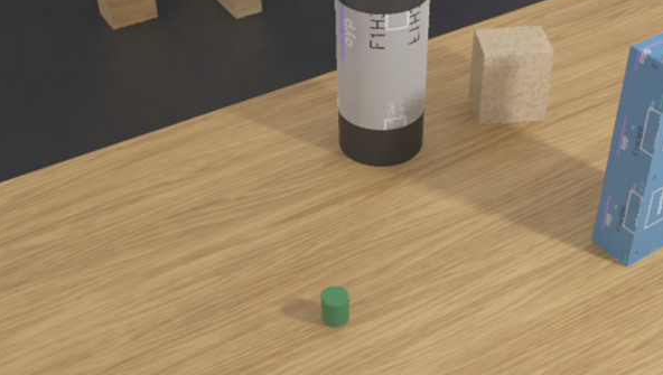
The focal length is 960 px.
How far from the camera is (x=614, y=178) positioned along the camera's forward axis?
0.709 metres

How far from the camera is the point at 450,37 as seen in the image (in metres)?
1.008

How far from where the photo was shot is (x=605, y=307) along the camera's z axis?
0.704 m

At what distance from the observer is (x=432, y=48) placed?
3.254 feet

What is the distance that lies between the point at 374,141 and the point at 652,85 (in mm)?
255

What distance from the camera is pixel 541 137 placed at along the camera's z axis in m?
0.868

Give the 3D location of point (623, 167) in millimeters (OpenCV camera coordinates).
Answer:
(212, -15, 696)

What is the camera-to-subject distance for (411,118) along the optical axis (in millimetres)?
818

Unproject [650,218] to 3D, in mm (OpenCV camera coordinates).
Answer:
(237, 23, 714)

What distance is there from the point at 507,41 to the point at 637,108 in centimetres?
21.3

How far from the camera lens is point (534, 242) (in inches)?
29.91

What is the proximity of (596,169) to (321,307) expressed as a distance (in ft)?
0.962

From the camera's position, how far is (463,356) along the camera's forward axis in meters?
0.670

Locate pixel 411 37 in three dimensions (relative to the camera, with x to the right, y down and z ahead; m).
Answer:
(0.064, -0.120, 0.766)

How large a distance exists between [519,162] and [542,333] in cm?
19.9

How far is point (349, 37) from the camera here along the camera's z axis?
77.0cm

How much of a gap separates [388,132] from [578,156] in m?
0.173
